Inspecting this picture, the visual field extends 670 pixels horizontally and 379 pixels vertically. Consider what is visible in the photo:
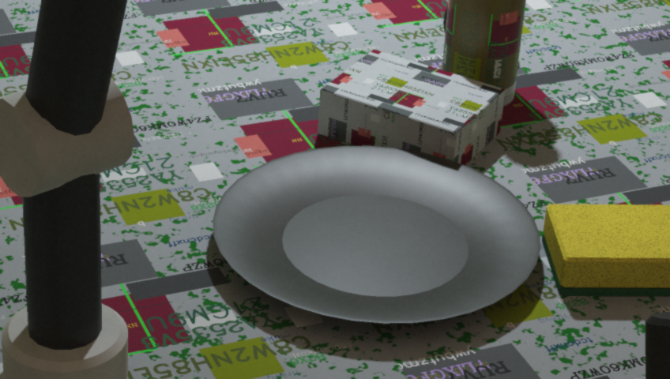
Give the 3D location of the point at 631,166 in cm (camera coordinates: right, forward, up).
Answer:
(21.6, 127.0, 1.7)

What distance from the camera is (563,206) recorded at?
116.0 centimetres

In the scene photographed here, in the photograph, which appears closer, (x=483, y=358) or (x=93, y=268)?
(x=93, y=268)

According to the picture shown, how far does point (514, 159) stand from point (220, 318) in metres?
0.296

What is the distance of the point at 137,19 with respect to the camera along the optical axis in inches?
56.34

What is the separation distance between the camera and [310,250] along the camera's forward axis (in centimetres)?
114.3

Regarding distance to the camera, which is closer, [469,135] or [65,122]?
[65,122]

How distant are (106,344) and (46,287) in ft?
0.174

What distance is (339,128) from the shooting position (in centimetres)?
127.2

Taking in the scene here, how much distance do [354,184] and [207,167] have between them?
10.7 centimetres

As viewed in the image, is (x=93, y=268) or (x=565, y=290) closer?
(x=93, y=268)

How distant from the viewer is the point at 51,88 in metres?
0.888

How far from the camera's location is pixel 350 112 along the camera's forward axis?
126.0cm

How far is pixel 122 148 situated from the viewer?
934mm

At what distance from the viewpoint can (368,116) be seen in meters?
1.254

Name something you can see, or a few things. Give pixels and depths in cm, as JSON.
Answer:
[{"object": "box", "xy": [410, 108], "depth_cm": 124.7}]

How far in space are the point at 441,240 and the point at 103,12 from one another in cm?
37.9

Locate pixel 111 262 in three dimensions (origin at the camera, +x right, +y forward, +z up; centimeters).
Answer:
(-14.4, 112.5, -4.7)
